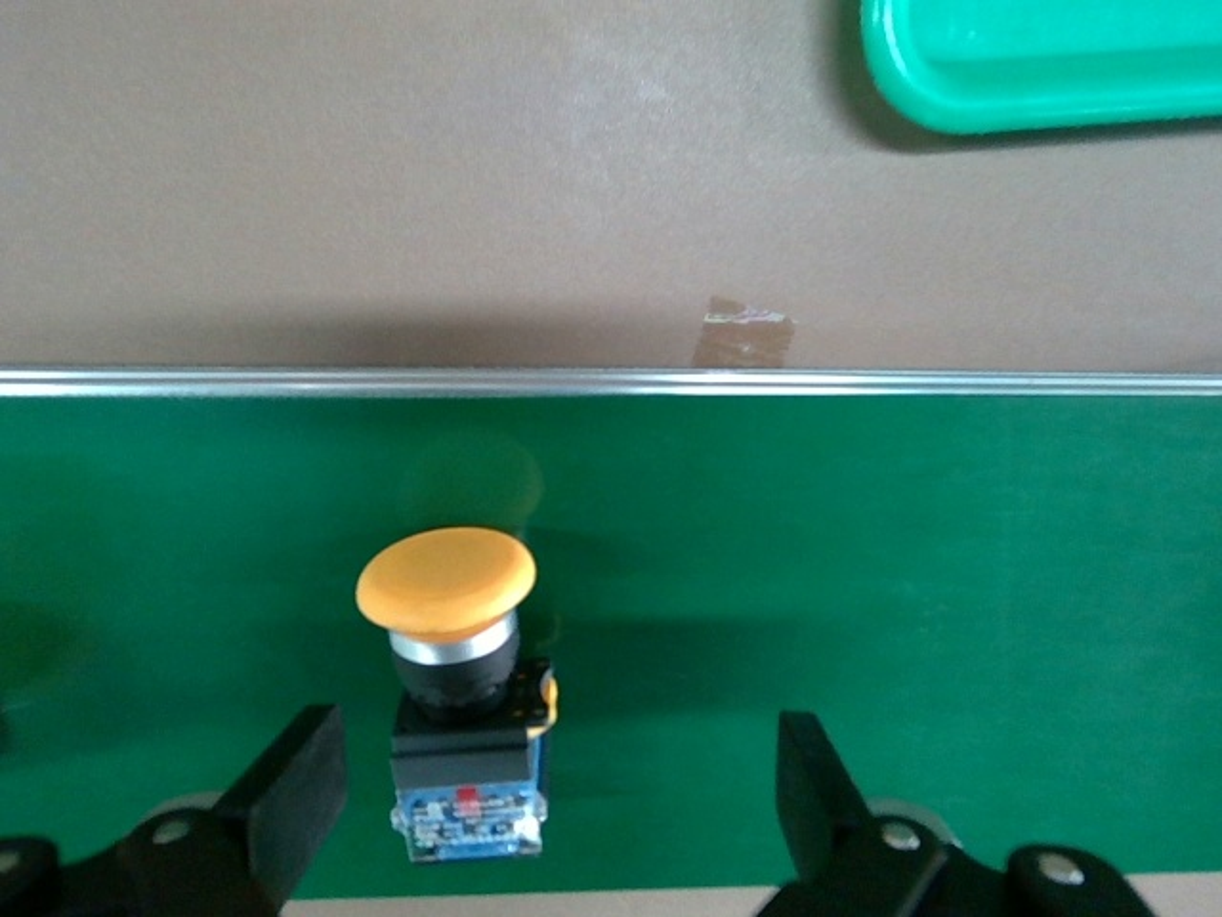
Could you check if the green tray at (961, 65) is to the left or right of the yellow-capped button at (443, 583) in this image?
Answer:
right
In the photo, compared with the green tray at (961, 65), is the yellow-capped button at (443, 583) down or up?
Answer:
down
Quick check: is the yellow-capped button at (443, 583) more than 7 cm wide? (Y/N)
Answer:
N
